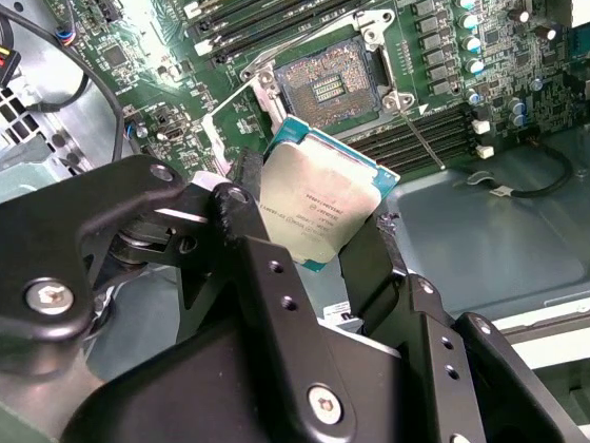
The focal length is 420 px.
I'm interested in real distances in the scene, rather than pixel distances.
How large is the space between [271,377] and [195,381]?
12mm

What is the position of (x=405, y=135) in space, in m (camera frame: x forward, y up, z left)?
(0.299, 0.061, -0.078)

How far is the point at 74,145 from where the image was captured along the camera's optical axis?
0.32 meters

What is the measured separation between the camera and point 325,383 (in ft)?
0.21

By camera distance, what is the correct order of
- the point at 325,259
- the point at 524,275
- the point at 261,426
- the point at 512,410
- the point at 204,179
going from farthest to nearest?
the point at 524,275 → the point at 325,259 → the point at 204,179 → the point at 512,410 → the point at 261,426

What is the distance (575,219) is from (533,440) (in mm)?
193

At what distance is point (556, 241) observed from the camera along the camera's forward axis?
0.770 ft

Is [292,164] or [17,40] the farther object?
[17,40]

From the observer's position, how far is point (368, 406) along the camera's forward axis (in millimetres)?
76

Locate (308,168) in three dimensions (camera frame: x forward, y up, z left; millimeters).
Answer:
(139, 18, -4)

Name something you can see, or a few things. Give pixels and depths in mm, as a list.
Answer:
- cpu cover [242,108]: 288 mm

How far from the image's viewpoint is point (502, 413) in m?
0.10

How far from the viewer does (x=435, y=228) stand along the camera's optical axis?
0.921 ft

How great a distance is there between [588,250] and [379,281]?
0.512 feet

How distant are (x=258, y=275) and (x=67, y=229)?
35 millimetres

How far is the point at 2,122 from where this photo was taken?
0.27 m

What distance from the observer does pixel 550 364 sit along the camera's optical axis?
210 mm

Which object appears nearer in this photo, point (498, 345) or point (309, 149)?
point (498, 345)
